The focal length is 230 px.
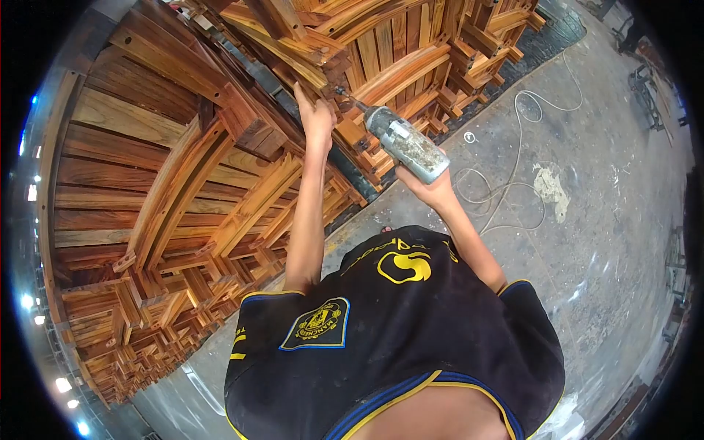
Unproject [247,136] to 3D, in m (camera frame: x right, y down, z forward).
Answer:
(-0.142, -0.111, 0.251)

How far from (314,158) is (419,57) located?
45.6 centimetres

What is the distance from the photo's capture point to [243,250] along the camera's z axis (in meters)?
0.845

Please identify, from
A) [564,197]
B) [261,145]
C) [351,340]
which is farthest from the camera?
[564,197]

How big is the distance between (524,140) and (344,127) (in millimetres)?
1486

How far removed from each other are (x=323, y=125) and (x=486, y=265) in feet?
1.233

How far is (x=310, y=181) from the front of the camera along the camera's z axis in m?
0.380

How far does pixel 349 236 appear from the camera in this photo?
146.2cm

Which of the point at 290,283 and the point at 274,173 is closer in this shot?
the point at 290,283

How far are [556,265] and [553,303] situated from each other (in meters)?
0.334

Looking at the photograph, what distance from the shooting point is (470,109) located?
4.208ft

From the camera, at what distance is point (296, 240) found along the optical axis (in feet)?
1.242

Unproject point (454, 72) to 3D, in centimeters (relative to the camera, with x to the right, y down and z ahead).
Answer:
(40.7, -63.0, 72.7)

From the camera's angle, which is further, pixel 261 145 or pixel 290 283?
pixel 290 283

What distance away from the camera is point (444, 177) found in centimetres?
30.6

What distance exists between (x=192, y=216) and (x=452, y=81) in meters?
1.122

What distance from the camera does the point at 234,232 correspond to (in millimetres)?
595

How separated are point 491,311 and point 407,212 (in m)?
1.206

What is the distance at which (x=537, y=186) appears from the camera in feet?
4.046

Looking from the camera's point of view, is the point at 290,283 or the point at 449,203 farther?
the point at 290,283

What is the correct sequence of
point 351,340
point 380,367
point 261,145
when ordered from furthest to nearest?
1. point 261,145
2. point 351,340
3. point 380,367

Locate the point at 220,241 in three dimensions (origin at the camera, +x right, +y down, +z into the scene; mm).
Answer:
(-419, 57, 599)

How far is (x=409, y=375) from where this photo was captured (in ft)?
0.467
